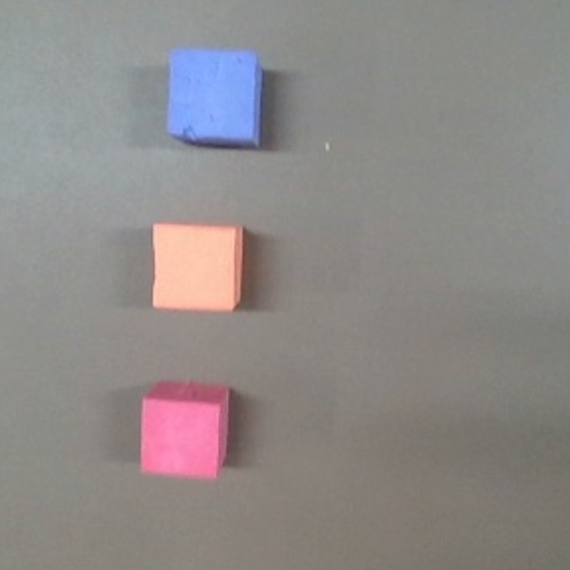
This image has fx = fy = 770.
The orange block at (197,255) remains still. In the picture, must the pinkish-red cube at (185,414) travel down or up to get to it?
up
In this photo, which way must the pinkish-red cube at (185,414) travel vertically to reach the purple-blue cube at (215,84): up or down?
up
Is the purple-blue cube at (215,84) skinnier than 20 centimetres?
yes
Is the pinkish-red cube at (185,414) narrow enough for fingers limited to a 3.8 centimetres opening?
no
The gripper's maximum opening is 3 centimetres. Is the orange block at (197,255) too wide to go between the fingers?
yes
